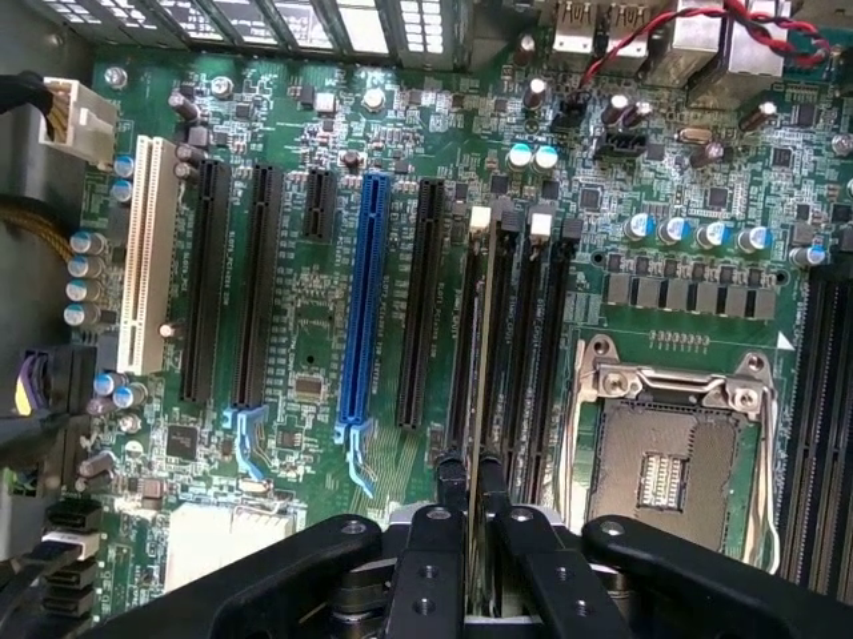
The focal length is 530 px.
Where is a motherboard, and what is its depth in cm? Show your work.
Location: (371, 272)
Edge pixels: (77, 332), (801, 339)
Span in the image = sqrt((801 - 77)**2 + (339 - 332)**2) = 724 px
Actual span ~ 27.2 cm
Depth = focal length * actual span / span in the image = 530 * 27.2 / 724 = 19.9 cm
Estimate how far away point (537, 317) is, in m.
0.192
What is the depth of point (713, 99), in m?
0.181
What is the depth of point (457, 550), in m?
0.095
